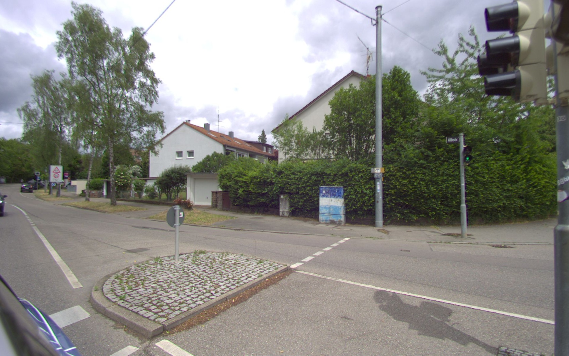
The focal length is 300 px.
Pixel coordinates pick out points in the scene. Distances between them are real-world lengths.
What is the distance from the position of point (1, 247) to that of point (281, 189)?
10.6 metres

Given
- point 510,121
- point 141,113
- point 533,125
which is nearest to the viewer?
point 533,125

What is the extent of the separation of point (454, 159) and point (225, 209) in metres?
12.9

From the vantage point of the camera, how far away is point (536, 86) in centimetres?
228

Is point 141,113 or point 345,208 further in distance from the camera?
point 141,113

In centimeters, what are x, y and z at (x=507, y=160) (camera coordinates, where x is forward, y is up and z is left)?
(1231, 65, -946)

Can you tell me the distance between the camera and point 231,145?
42.3 metres

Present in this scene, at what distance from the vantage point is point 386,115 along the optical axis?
13575 millimetres

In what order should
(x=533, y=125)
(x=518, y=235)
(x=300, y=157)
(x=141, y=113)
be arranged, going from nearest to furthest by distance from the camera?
1. (x=518, y=235)
2. (x=533, y=125)
3. (x=300, y=157)
4. (x=141, y=113)

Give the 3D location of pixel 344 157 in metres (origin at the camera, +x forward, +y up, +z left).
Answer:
(14.54, 0.95, -3.17)

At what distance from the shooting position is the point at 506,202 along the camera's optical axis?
11997 millimetres

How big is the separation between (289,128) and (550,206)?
14.1m

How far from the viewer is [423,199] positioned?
12.3 meters

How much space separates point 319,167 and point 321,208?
71.6 inches

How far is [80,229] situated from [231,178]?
29.8ft

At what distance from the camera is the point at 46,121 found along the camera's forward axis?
117ft

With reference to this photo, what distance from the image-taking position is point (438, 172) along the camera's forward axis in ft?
39.4

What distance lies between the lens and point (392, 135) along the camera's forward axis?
13443mm

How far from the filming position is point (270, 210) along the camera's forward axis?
16.3 m

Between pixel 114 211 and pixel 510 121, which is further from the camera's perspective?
pixel 114 211

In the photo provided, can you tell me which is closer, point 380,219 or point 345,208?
point 380,219

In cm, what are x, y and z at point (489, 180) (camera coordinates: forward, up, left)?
(1179, -13, -835)

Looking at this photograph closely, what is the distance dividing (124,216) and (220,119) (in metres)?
33.8
